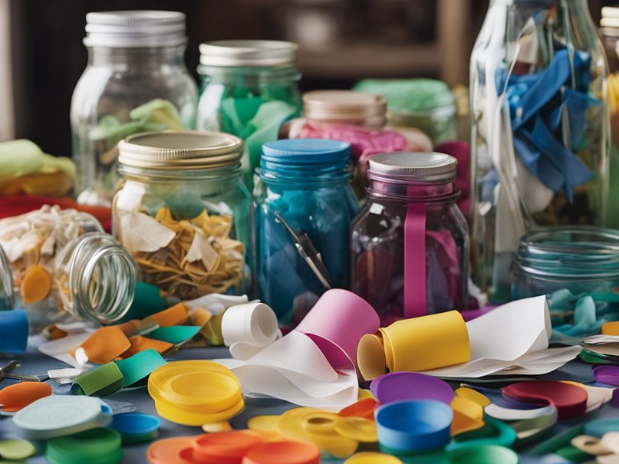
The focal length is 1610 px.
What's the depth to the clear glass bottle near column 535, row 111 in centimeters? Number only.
120.3

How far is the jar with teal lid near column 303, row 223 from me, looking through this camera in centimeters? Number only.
117.1

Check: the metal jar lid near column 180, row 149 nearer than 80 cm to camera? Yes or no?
No.

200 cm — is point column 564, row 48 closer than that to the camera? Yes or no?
Yes.

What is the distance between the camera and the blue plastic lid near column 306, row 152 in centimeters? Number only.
116.1

